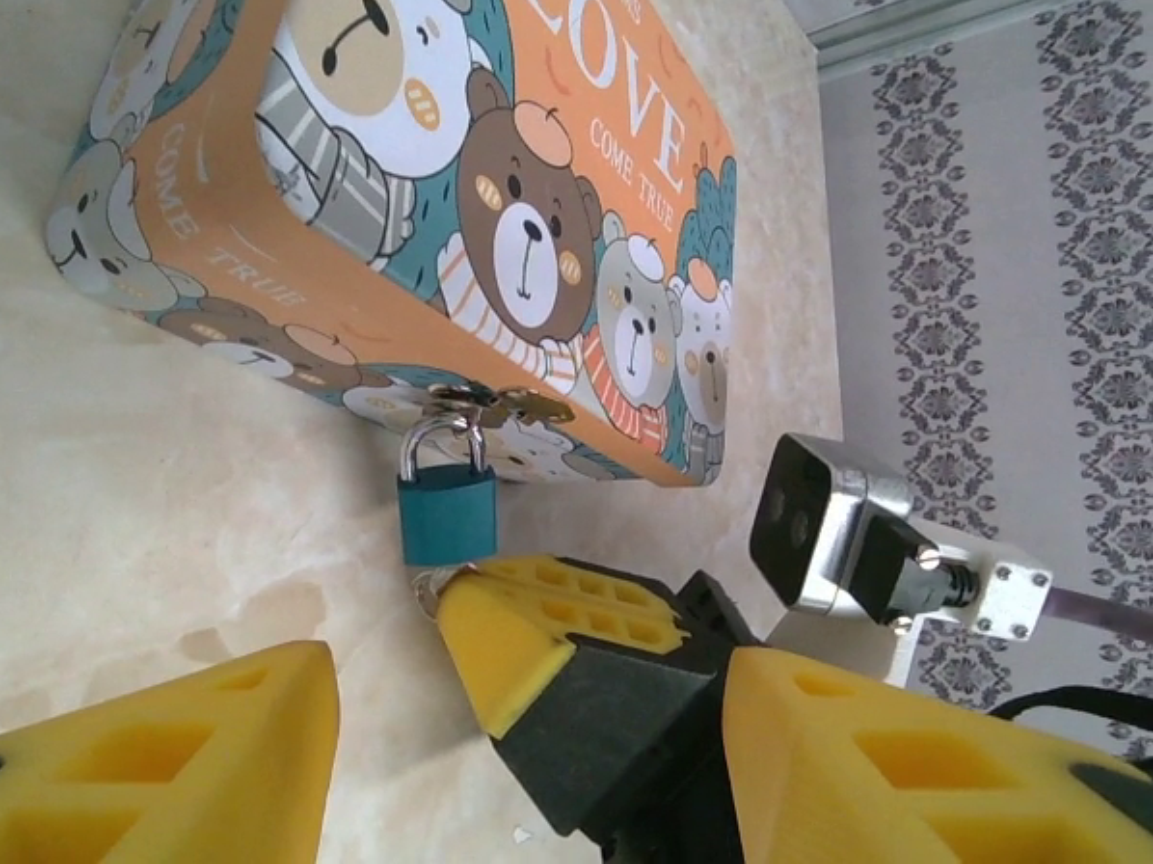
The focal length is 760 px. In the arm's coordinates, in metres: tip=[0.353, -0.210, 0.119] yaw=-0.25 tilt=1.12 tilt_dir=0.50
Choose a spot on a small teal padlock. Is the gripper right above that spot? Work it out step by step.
Small teal padlock: pixel (446, 498)
Spot straight below the gripper: (98, 634)
Error right in the image ≈ 0.060 m
Error up in the image ≈ 0.031 m
Image right, in the arm's axes = (cos(yaw), sin(yaw)) = (cos(-0.25), sin(-0.25)) = (0.969, -0.247)
Image up, in the arm's axes = (-sin(yaw), cos(yaw)) = (0.247, 0.969)
Move = error right × image right + error up × image up = 0.060 × (0.969, -0.247) + 0.031 × (0.247, 0.969) = (0.066, 0.015) m
Target = tip + move = (0.353, -0.210) + (0.066, 0.015) = (0.419, -0.195) m
Length of the move = √(0.066² + 0.015²) = 0.068 m
Lined up (within 0.02 m)? 0.068 ≥ 0.02, so no
